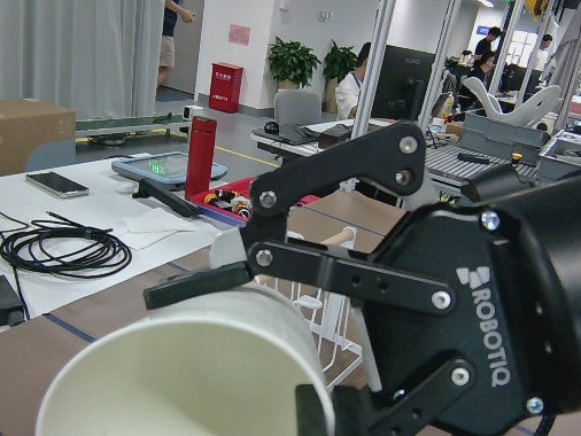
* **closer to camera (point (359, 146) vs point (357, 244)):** point (359, 146)
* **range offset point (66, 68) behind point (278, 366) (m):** 3.745
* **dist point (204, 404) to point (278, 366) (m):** 0.034
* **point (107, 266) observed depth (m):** 1.015
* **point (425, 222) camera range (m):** 0.174
